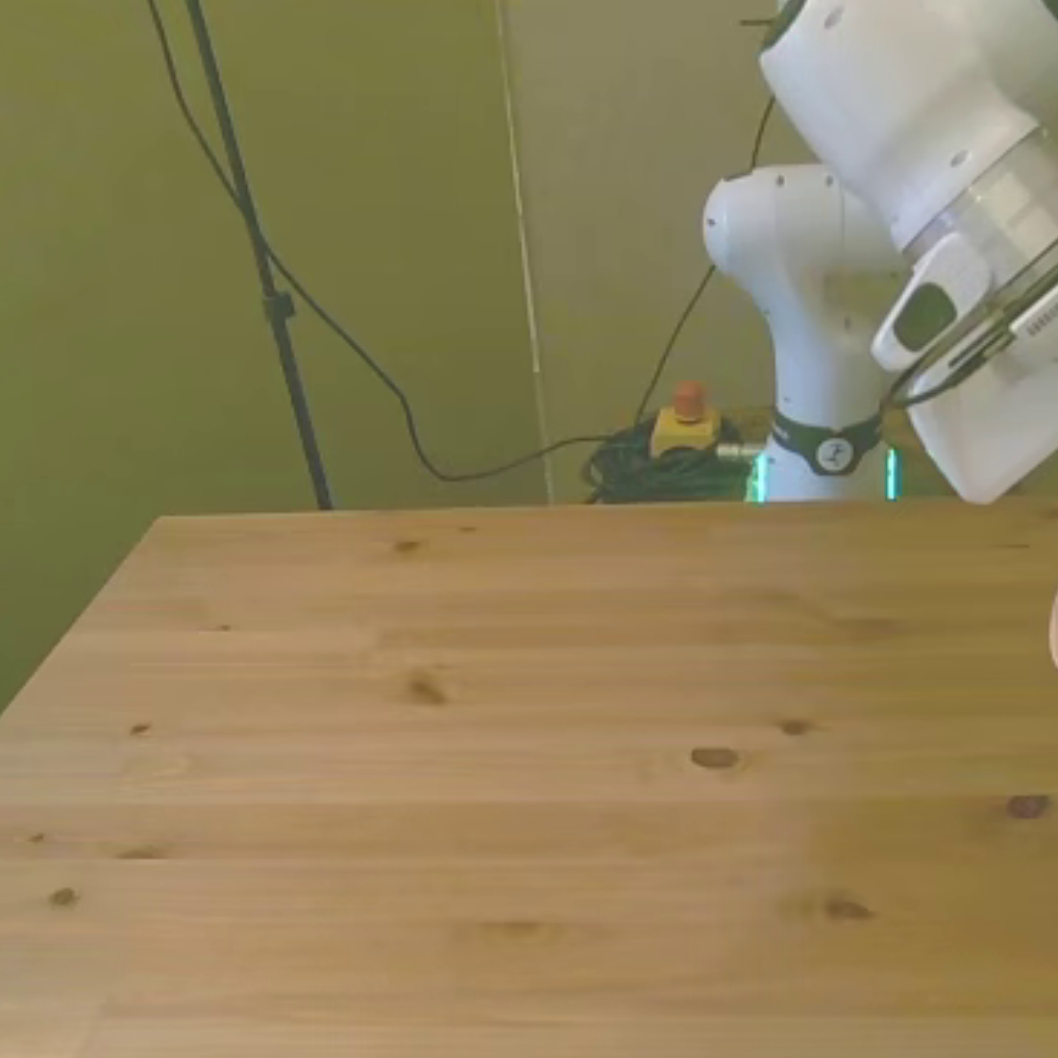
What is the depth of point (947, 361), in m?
0.558
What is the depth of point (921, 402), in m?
0.565
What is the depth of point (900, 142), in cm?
53.0
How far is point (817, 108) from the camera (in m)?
0.542
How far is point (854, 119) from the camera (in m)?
0.534
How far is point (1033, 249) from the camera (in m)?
0.526
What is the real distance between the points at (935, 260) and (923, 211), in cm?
2.3
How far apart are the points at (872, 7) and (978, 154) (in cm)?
8.3
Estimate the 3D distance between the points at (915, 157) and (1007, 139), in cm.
4.2
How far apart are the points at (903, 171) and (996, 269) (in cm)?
6.3
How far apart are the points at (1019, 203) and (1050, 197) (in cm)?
1.5
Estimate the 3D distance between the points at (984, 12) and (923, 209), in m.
0.109
